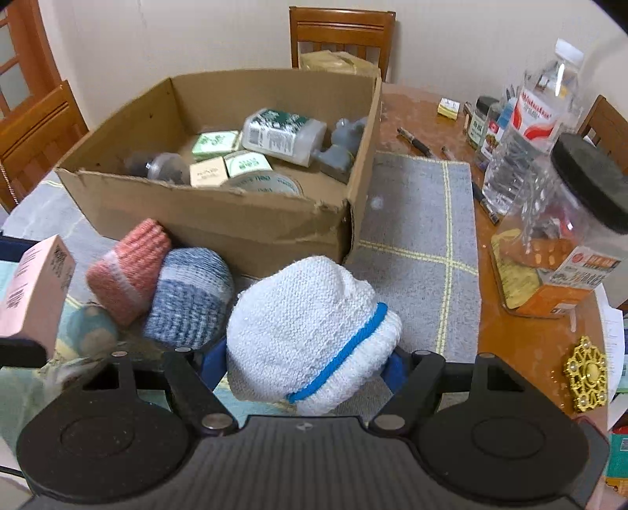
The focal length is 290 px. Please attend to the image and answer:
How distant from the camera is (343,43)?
806mm

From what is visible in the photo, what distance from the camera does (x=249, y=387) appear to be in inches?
4.09

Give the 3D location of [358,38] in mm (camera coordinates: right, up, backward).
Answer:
(183, 813, -775)

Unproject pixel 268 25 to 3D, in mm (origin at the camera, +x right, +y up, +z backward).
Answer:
(-148, 958, -839)

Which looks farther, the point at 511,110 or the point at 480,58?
the point at 480,58

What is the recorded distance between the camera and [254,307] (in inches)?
4.14

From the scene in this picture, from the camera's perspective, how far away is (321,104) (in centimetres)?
30.0

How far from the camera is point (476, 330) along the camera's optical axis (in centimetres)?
20.6

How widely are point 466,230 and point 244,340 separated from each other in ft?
0.849

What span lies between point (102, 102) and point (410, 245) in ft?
6.618

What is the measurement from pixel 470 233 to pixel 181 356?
0.281 m

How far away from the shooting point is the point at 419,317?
0.712 feet

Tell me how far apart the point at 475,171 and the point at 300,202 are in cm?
31.2

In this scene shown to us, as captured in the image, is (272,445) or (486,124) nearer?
(272,445)

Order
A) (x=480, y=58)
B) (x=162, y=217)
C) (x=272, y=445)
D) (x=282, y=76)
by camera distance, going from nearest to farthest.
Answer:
(x=272, y=445) → (x=162, y=217) → (x=282, y=76) → (x=480, y=58)

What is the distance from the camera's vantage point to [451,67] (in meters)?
0.794

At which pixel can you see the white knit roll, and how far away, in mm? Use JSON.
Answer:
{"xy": [310, 334], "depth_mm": 97}

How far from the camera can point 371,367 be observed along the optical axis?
0.093 m
